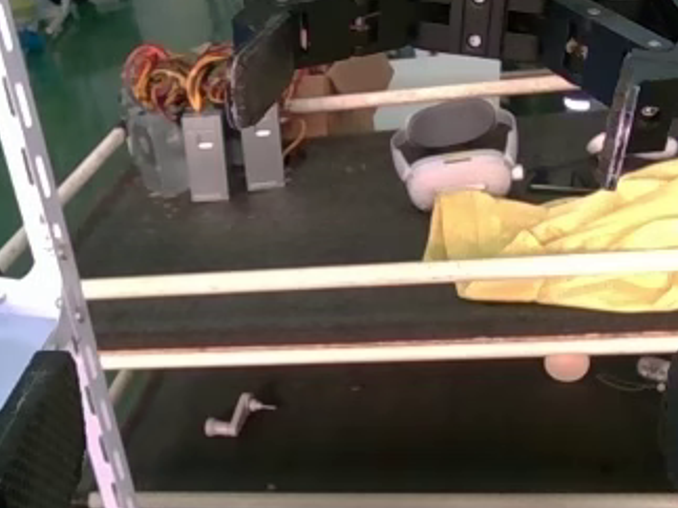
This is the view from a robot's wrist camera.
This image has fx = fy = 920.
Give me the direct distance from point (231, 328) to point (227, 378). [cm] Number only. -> 56
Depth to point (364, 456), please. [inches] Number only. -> 60
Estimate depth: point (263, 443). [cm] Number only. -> 158
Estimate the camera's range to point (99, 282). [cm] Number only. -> 130
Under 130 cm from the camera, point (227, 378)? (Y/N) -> N
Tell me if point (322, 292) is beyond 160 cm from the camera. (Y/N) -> N
